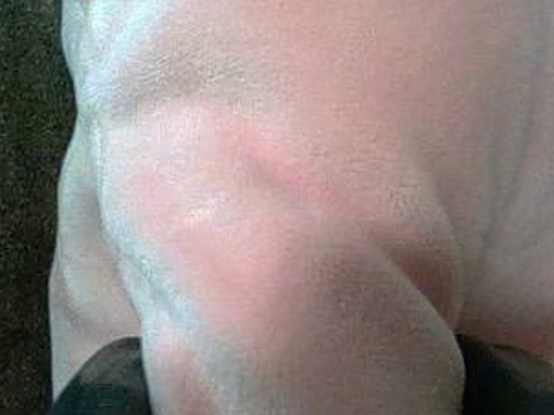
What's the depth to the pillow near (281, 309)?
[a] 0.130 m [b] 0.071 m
[b] 0.071 m
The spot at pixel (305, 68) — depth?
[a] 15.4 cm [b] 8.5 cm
[b] 8.5 cm
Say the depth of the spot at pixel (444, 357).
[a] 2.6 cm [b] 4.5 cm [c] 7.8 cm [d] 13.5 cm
[c] 7.8 cm
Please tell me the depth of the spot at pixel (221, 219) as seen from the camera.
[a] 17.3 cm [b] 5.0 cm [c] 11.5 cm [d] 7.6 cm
[d] 7.6 cm
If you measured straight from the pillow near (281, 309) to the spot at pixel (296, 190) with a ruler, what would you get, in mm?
13 mm
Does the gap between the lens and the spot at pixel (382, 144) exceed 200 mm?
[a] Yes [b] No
[b] No
